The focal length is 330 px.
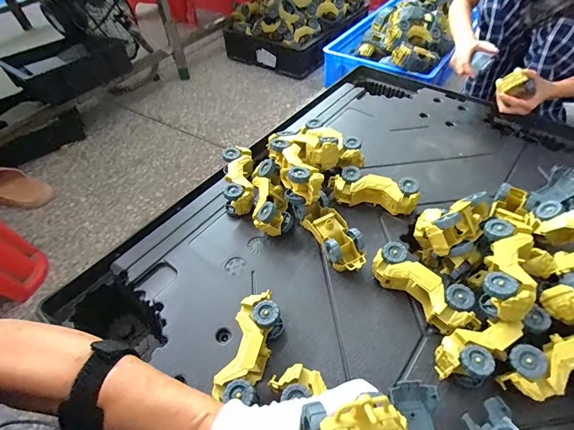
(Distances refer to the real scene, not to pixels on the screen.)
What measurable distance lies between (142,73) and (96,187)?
559 mm

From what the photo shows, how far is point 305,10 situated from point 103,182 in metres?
0.963

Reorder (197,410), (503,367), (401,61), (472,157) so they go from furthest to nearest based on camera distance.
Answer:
(401,61) → (472,157) → (503,367) → (197,410)

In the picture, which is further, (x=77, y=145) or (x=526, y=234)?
(x=77, y=145)

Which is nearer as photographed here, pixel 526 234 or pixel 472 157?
pixel 526 234

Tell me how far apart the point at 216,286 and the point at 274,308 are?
0.468 feet

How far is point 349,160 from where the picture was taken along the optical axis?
2.273ft

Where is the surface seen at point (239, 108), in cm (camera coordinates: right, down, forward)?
(-17.1, -38.2, 117.8)

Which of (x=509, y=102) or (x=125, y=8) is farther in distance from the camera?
(x=125, y=8)

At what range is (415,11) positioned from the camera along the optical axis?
1.018 m

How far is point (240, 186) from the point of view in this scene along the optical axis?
2.125 ft

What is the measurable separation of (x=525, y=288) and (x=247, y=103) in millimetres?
1028

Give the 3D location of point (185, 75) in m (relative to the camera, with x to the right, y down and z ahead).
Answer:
(-0.425, -0.583, 1.379)

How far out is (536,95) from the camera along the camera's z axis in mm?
686

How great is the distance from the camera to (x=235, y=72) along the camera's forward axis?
1360 mm

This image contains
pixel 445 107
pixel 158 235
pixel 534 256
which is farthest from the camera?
pixel 445 107

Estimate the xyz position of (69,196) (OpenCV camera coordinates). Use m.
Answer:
(-0.638, -0.055, 0.967)

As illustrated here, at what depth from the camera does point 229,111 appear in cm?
117.4

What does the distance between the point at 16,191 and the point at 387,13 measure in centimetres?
135.4

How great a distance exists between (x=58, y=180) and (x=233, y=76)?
0.744 meters

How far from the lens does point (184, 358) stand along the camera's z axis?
50.2 centimetres

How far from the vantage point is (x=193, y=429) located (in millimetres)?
242

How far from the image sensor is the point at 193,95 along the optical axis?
1.271 metres
